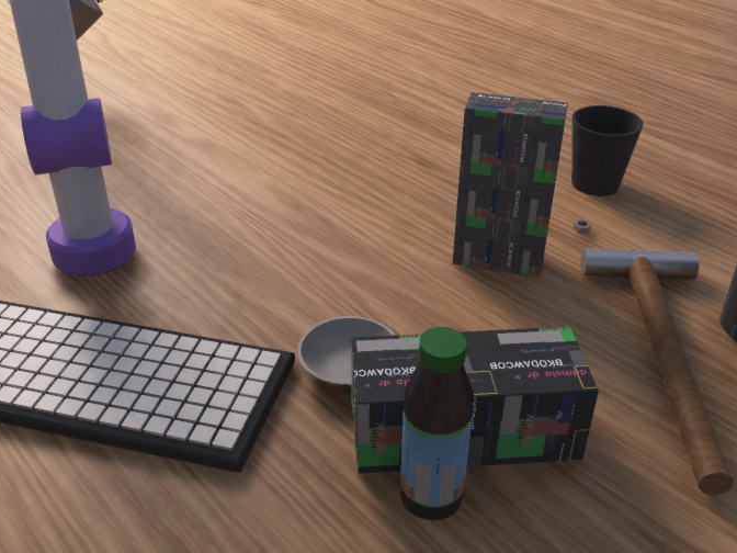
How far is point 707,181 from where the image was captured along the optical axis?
994 millimetres

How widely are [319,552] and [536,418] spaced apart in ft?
0.601

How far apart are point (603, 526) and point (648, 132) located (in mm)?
662

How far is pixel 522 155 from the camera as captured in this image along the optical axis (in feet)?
2.499

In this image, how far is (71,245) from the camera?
32.08 inches

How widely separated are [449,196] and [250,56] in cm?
51.5

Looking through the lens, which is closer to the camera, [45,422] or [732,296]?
[45,422]

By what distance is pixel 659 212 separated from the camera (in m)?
0.937

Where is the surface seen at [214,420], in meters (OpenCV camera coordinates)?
(-0.121, 0.113, 0.649)

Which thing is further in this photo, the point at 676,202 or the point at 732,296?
the point at 676,202

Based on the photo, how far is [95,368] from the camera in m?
0.702

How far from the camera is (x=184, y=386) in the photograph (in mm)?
680

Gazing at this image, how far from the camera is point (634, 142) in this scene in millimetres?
925

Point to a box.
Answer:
[511, 396]

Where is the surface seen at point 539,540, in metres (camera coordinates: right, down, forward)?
(0.120, 0.185, 0.581)

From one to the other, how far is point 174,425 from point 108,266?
24.9 centimetres

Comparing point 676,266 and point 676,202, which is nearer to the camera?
point 676,266

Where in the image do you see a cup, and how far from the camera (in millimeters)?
(600, 150), 922 millimeters

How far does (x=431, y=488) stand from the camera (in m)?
0.574
